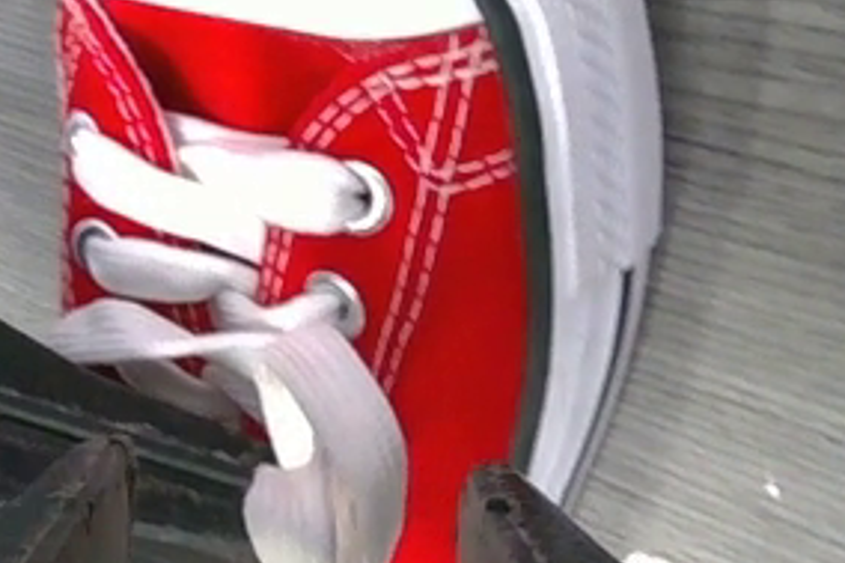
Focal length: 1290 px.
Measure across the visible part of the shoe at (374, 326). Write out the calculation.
Physical span ≈ 8.6 cm
Opposite edges: (60, 326), (635, 326)
Apparent span = 635 - 60 = 575 px
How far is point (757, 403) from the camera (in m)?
0.186
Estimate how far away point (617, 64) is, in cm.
16.3
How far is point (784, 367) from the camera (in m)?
0.182
